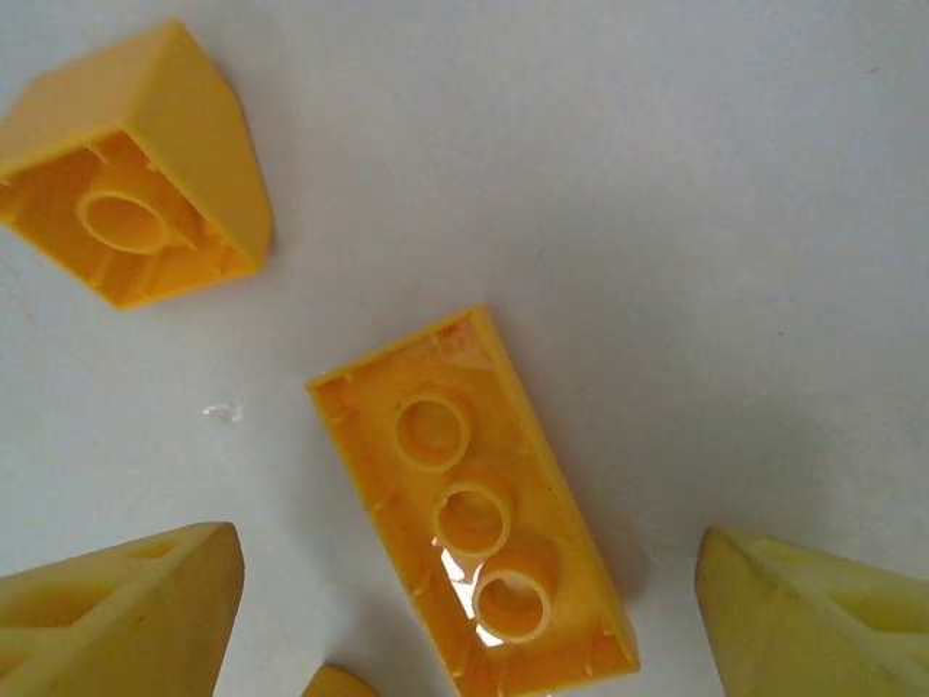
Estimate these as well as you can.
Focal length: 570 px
Prompt: For moving the long yellow lego @ (472, 516) to the small yellow sloped lego @ (138, 167), state the direction in the image: up or down.
Response: up

Prompt: in the frame, does the long yellow lego @ (472, 516) sit left or right of the small yellow sloped lego @ (138, 167)?
Response: right

